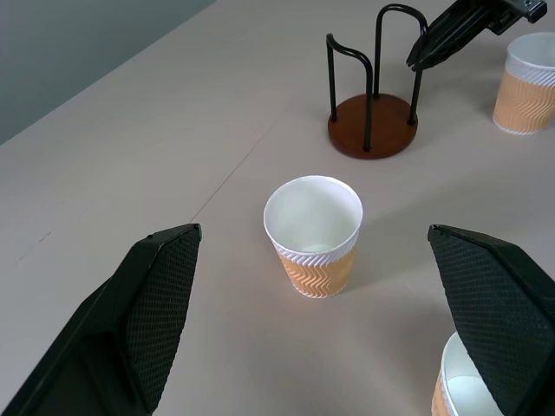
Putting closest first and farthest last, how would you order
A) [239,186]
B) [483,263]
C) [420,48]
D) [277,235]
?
1. [483,263]
2. [277,235]
3. [420,48]
4. [239,186]

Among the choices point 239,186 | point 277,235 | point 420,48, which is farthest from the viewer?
point 239,186

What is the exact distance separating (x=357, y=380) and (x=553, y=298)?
219 mm

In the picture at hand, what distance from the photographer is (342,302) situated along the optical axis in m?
0.291

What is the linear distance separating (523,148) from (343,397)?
0.306 meters

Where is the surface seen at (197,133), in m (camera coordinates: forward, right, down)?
(0.470, -0.110, -0.105)

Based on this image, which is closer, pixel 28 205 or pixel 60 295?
pixel 60 295

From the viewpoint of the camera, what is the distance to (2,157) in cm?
52.0

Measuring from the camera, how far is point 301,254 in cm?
22.5

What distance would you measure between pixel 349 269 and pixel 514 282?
0.217 m

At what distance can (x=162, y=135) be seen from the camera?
479 mm

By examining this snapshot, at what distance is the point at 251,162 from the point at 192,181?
0.242 ft

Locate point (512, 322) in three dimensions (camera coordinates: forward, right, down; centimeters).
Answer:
(6.8, 4.7, 2.3)

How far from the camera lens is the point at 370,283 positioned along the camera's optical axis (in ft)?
0.974

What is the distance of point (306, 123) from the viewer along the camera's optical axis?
0.438m

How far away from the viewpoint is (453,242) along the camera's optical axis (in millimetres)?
91

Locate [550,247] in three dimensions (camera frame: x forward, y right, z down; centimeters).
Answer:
(28.6, 23.1, 3.2)

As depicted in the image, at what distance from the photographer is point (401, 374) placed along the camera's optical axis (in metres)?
0.248

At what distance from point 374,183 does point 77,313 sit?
13.14 inches

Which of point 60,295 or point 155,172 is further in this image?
point 155,172

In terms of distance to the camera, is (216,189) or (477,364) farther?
(216,189)

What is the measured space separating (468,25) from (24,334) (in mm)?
506

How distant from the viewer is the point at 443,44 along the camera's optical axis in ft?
1.041
